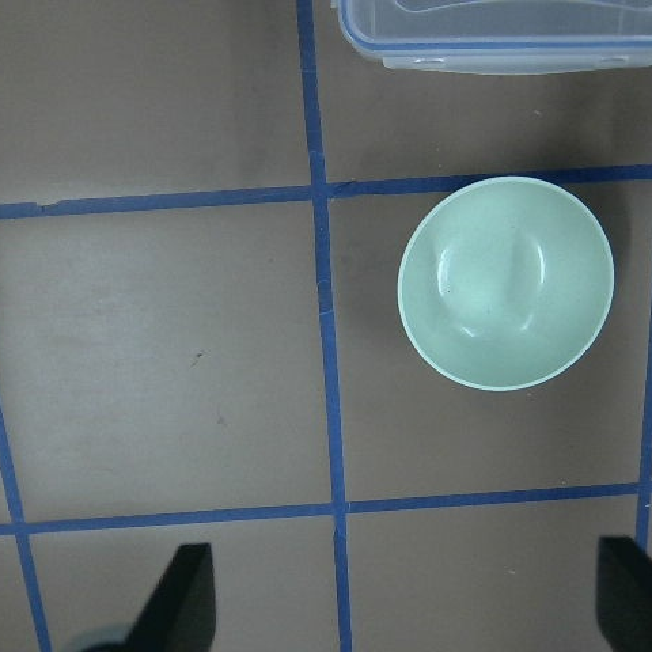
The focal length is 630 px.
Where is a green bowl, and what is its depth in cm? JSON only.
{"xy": [507, 277], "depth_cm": 44.3}
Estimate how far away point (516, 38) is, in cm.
33.8
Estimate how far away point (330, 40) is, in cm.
40.7
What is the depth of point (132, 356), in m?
0.452
